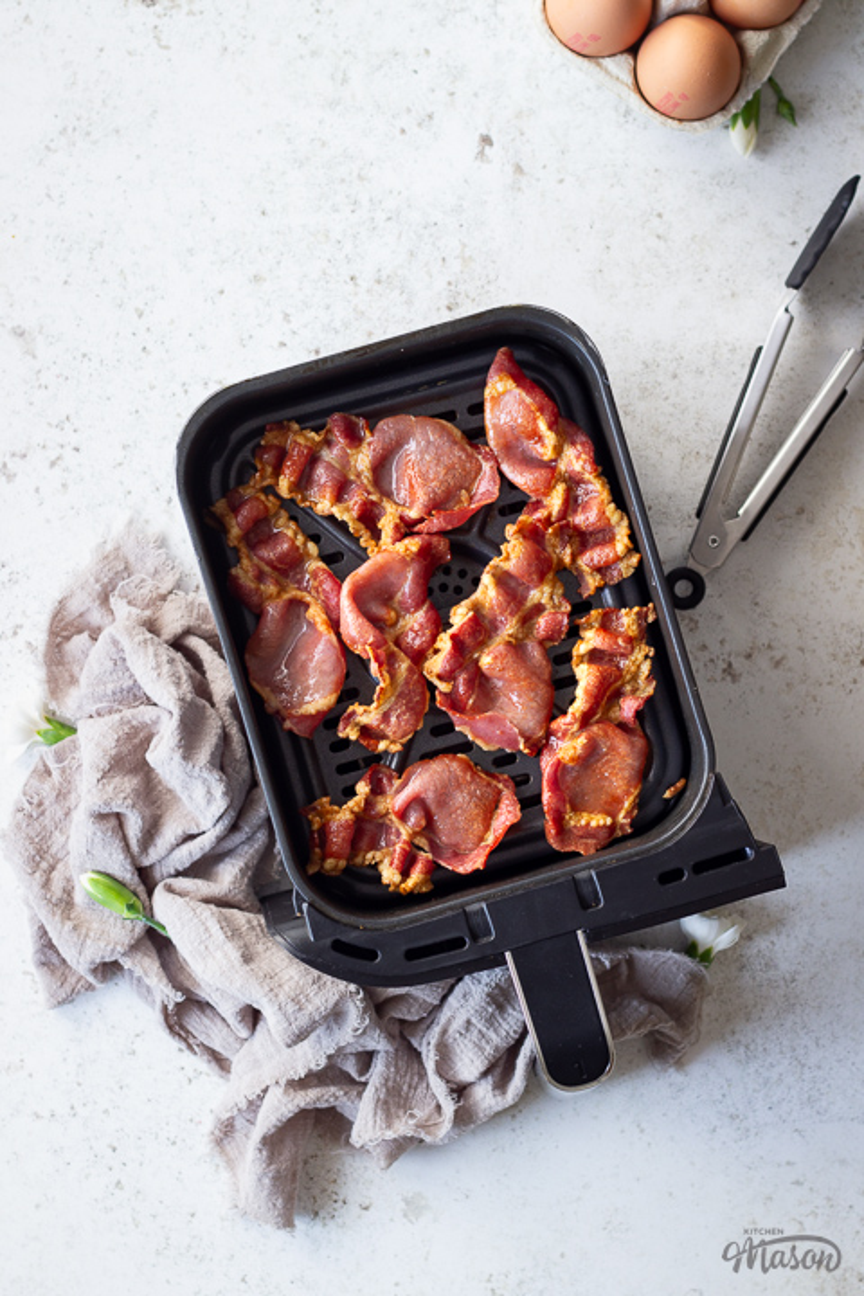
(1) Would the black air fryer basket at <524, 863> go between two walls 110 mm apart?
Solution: Nope
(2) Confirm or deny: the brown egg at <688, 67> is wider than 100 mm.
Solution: Nope
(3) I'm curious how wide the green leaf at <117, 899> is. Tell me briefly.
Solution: About 13 mm, judging by the image.
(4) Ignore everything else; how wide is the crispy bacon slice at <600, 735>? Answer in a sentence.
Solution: That'd be about 41 mm.
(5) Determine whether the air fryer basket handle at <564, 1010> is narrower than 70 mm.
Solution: Yep
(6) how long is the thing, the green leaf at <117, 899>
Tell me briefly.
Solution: Around 47 mm long.
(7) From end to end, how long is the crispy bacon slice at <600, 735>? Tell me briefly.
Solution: Maybe 106 mm.
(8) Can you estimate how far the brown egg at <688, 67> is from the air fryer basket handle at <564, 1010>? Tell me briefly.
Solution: Roughly 416 mm in a straight line.
